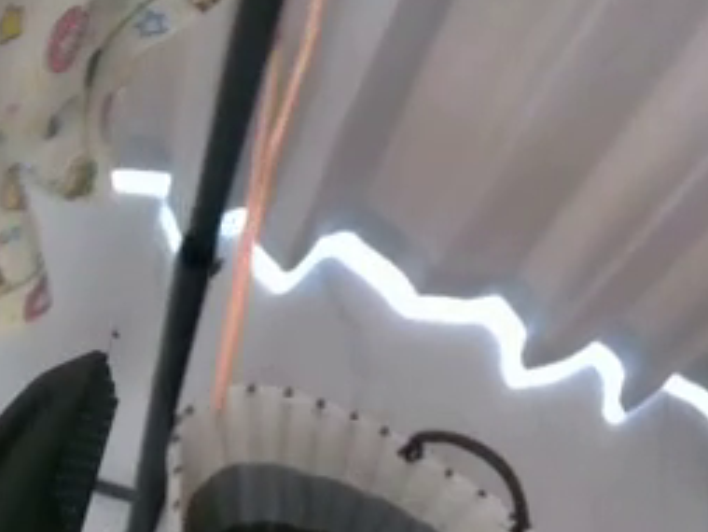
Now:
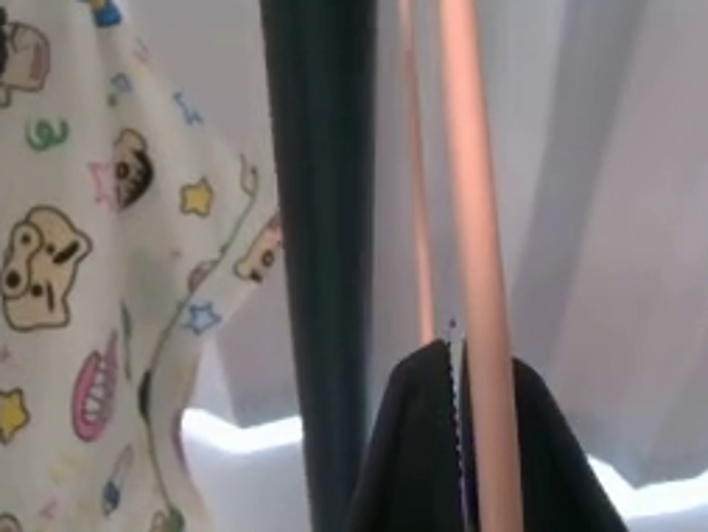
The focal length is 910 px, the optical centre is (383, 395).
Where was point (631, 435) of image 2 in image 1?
[425, 250]
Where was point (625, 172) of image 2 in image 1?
[465, 18]
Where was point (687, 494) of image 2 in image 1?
[459, 311]
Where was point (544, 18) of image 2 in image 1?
out of view
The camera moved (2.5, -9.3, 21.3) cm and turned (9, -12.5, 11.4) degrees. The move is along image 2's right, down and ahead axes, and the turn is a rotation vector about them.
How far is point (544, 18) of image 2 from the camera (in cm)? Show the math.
In image 1: out of view, so can't triangulate
Depth by eye ≈ 75.0 cm
